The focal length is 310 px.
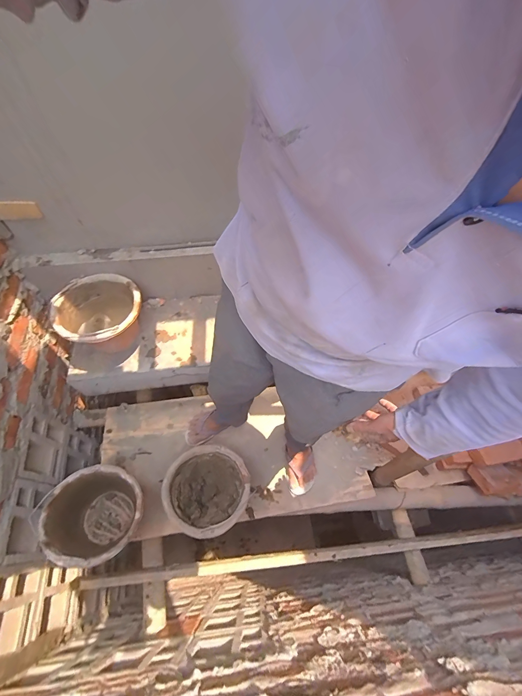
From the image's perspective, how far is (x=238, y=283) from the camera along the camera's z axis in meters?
0.40

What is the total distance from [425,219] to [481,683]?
60.4 centimetres

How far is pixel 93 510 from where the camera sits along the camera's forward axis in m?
0.97

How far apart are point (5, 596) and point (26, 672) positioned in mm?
185

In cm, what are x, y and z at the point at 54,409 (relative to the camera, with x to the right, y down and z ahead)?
(-68.4, 20.3, 101.0)

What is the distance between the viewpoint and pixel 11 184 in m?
0.72

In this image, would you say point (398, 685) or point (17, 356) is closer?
point (398, 685)

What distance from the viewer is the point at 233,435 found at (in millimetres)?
1140

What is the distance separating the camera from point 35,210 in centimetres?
80.5

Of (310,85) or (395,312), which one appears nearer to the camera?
(310,85)

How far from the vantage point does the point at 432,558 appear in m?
1.29

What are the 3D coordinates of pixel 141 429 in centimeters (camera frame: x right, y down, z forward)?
(-44.1, 30.1, 112.7)

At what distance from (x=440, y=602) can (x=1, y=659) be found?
103.3cm

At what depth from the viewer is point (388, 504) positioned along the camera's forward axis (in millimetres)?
1040

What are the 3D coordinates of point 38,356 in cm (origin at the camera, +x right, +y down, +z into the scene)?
(-70.1, 2.8, 96.0)

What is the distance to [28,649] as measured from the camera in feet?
2.51

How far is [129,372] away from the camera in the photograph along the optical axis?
96.3cm

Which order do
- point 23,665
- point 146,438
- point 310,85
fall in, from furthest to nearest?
point 146,438 → point 23,665 → point 310,85

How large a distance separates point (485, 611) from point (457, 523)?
0.88 meters

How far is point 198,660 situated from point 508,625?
0.62 metres

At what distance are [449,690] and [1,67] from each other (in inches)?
43.13

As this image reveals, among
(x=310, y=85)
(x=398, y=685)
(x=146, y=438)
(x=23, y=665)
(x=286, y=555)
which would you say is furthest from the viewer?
(x=146, y=438)

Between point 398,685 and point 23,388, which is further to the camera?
point 23,388
